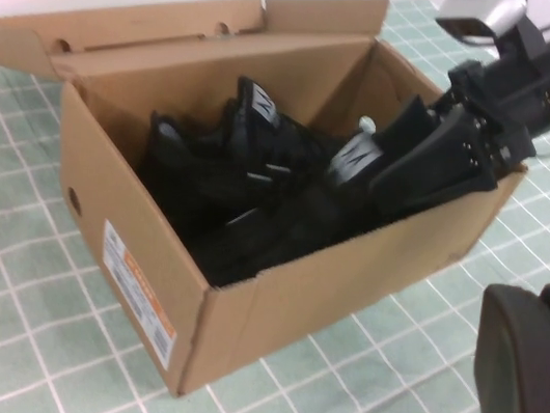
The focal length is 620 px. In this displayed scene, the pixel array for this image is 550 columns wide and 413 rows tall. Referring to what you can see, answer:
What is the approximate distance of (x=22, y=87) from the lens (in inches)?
23.91

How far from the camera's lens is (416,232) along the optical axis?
45.6 centimetres

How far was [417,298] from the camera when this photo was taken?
54.0cm

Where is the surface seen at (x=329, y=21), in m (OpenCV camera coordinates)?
(0.056, -0.192, 0.646)

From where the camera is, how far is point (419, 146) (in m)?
0.381

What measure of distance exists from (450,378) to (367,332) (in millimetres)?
72

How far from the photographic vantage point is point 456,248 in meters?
0.540

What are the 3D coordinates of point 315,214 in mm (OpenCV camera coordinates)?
(29, 6, 443)

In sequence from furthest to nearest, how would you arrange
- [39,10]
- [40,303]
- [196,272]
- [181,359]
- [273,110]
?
1. [39,10]
2. [273,110]
3. [40,303]
4. [181,359]
5. [196,272]

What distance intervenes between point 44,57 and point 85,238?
5.46 inches

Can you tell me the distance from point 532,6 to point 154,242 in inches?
37.45

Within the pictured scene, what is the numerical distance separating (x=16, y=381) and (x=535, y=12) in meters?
1.038

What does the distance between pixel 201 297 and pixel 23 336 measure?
0.527 feet

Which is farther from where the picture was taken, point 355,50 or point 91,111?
point 355,50

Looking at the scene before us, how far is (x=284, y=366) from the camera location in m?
0.465

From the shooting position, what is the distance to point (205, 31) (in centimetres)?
69.7

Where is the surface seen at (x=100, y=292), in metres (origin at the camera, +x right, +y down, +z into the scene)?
(-0.130, 0.064, 0.473)

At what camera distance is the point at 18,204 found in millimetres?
511

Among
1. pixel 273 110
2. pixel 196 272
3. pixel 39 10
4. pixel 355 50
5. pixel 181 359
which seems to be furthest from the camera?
pixel 39 10

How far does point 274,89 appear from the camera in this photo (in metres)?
0.568

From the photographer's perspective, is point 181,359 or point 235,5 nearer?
point 181,359

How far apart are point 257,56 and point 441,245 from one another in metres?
0.220

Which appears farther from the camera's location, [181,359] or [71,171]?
[71,171]
